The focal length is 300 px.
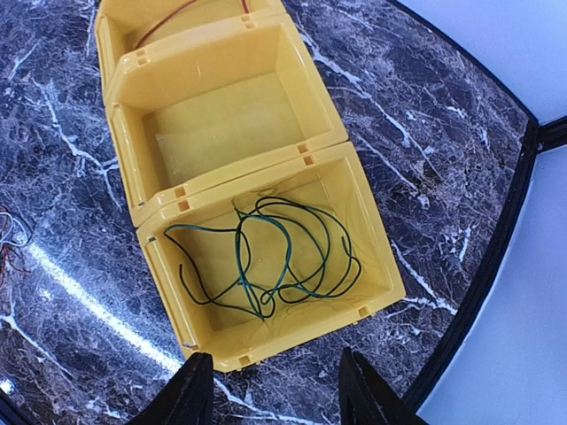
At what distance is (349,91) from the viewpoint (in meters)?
0.292

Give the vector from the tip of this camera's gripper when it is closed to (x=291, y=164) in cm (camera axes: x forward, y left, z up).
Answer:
(10.5, -1.1, 8.4)

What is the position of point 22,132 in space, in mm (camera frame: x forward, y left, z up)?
(266, 301, 96)

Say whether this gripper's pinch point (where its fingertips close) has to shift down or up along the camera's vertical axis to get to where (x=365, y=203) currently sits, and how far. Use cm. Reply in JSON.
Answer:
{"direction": "up", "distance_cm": 5.9}

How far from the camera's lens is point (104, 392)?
0.248m

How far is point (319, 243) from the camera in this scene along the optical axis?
0.273 meters

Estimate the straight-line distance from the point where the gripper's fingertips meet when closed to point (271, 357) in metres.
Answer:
0.190

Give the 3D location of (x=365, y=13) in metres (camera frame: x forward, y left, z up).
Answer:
(0.304, -0.110, 0.243)

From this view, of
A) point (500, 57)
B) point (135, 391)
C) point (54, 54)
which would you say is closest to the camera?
point (135, 391)

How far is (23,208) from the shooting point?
10.19 inches

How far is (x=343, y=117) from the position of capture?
0.950 ft

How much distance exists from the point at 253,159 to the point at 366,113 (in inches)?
6.15

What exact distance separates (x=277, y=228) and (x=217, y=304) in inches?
3.42

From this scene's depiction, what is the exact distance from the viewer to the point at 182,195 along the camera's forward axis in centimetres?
19.4

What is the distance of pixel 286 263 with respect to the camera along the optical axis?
0.265 metres

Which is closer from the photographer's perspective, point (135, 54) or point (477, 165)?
point (135, 54)

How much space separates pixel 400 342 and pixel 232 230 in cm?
20.2

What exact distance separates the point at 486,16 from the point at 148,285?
0.497m

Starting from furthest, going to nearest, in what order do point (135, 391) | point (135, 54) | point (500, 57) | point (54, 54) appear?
point (500, 57), point (54, 54), point (135, 391), point (135, 54)

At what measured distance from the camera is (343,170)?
0.688 feet

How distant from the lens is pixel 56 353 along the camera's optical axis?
0.248 meters

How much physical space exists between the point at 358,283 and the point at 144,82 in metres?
0.239

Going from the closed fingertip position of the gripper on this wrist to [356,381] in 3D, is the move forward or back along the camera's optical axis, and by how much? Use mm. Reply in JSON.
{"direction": "back", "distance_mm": 17}

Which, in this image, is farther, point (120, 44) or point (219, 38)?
point (120, 44)

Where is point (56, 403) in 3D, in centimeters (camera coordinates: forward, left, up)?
(24.1, 25.5, -22.1)

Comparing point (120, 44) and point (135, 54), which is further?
point (120, 44)

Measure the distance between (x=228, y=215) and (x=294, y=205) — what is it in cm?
6.0
